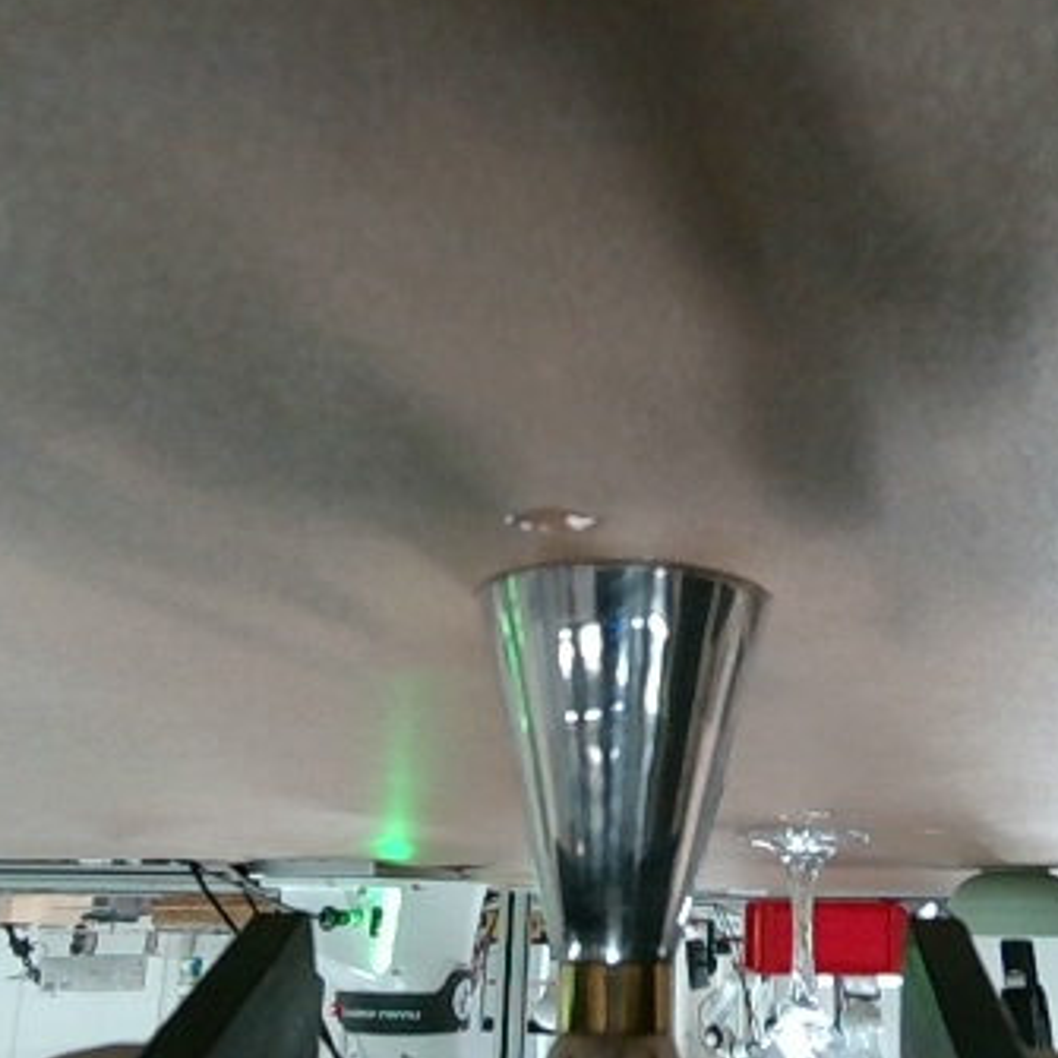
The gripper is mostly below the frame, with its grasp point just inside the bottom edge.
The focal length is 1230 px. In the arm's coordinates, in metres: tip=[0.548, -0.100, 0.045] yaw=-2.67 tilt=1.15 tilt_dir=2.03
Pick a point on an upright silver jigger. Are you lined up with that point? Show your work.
Upright silver jigger: at (620, 718)
Going straight down, the gripper lands at: (610, 619)
Offset right in the image ≈ 0.003 m
Offset up in the image ≈ 0.020 m, after correcting for the viewing angle (in raw pixels, the point is below the landing spot)
Image right, in the arm's axes = (cos(yaw), sin(yaw)) = (cos(-2.67), sin(-2.67)) = (-0.891, -0.454)
Image up, in the arm's axes = (-sin(yaw), cos(yaw)) = (0.454, -0.891)
Move = offset right × image right + offset up × image up = 0.003 × (-0.891, -0.454) + 0.020 × (0.454, -0.891) = (0.006, -0.019) m
Goal = tip + move = (0.548, -0.100) + (0.006, -0.019) = (0.554, -0.119) m
Length of the move = √(0.006² + (-0.019)²) = 0.01992 m
Lined up (within 0.02 m)? 0.01992 < 0.02, so yes
